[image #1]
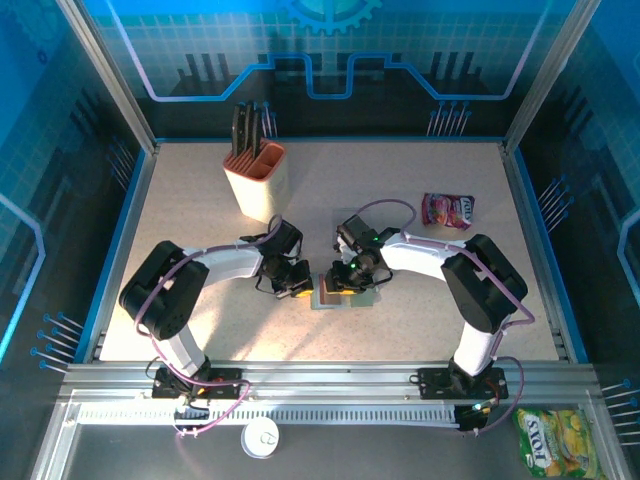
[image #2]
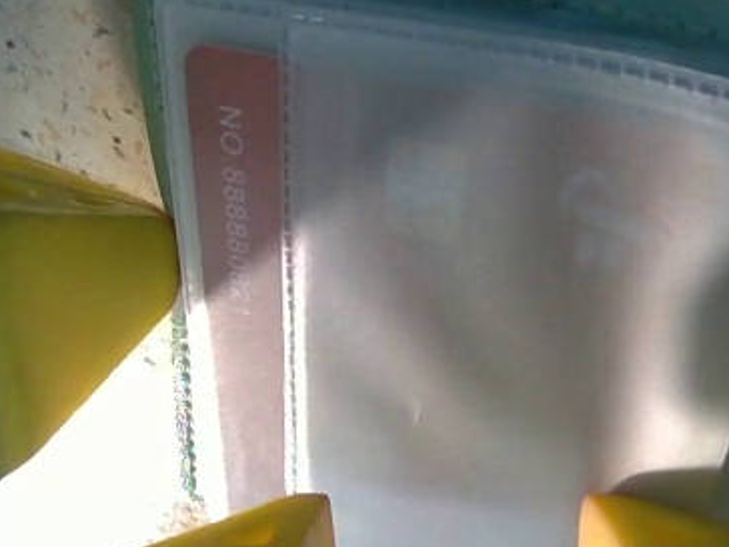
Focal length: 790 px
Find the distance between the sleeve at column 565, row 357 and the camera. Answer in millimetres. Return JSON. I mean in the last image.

{"estimate_mm": 81}

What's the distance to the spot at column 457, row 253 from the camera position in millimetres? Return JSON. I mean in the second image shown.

{"estimate_mm": 82}

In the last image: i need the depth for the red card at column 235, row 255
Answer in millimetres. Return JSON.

{"estimate_mm": 100}

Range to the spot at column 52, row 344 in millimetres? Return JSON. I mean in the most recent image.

{"estimate_mm": 102}

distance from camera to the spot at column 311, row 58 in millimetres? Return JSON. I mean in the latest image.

{"estimate_mm": 81}

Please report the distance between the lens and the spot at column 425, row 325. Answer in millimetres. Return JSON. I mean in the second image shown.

{"estimate_mm": 88}

